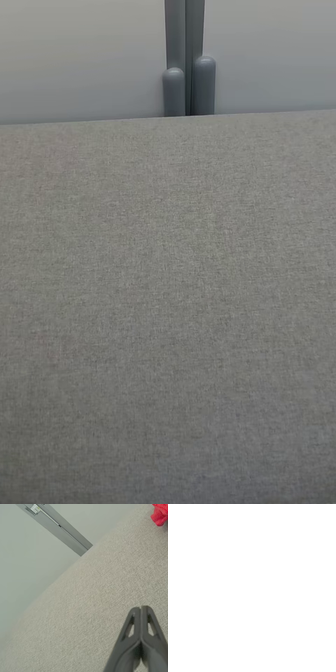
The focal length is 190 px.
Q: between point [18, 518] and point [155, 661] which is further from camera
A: Point [18, 518].
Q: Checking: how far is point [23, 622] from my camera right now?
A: 46.7 cm.
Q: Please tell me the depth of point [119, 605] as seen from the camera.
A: 22.2 cm.
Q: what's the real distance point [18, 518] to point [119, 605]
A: 60.2 cm.
